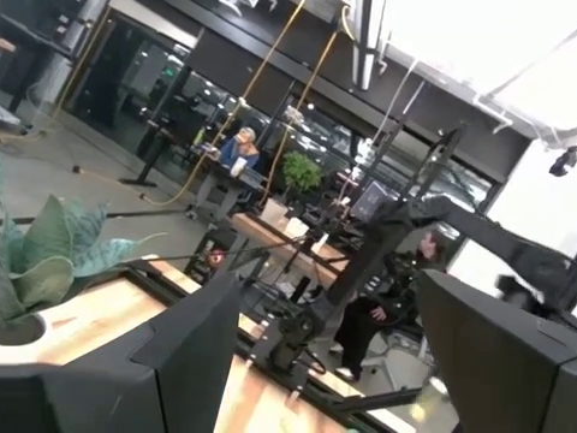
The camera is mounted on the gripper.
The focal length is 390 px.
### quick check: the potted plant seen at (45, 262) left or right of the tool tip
left

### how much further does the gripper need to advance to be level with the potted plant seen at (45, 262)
8.2 inches

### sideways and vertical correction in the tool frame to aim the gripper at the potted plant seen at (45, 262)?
8.9 inches to the left, 3.7 inches down

